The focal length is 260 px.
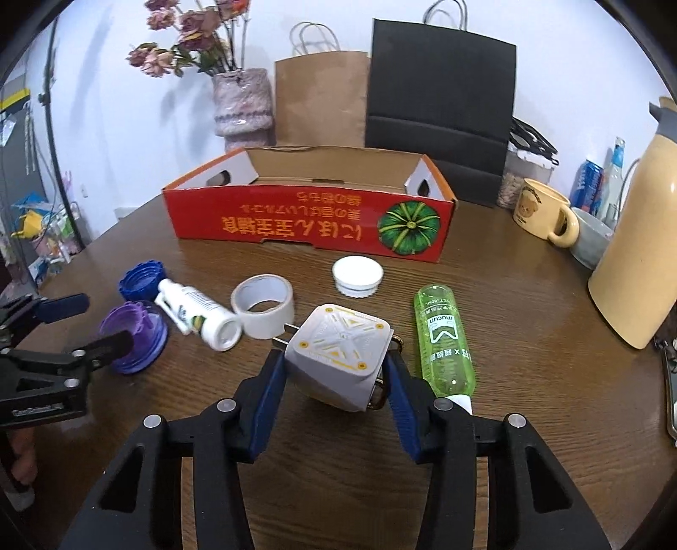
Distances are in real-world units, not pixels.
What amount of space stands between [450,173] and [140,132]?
0.958 meters

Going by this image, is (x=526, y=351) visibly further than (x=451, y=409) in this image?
Yes

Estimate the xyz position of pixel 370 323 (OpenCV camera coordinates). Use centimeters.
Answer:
(1.8, 1.8, 12.5)

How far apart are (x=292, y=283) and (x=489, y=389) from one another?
0.181m

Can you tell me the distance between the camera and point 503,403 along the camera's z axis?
5.32 inches

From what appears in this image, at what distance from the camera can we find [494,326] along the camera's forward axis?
18.7cm

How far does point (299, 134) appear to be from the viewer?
46.5 centimetres

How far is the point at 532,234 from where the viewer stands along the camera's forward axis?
0.327m

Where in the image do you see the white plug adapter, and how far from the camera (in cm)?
[339, 356], 10.8 cm

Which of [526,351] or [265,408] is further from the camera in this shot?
[526,351]

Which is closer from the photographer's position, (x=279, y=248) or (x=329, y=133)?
(x=279, y=248)

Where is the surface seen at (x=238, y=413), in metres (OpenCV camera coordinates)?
(-0.030, 0.040, 0.071)

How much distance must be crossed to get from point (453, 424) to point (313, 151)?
440 millimetres

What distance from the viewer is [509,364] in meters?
0.159

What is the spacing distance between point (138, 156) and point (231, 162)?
67.1 cm

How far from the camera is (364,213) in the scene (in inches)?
9.04

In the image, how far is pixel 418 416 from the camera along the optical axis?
7.0 cm

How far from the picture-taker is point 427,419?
69 millimetres
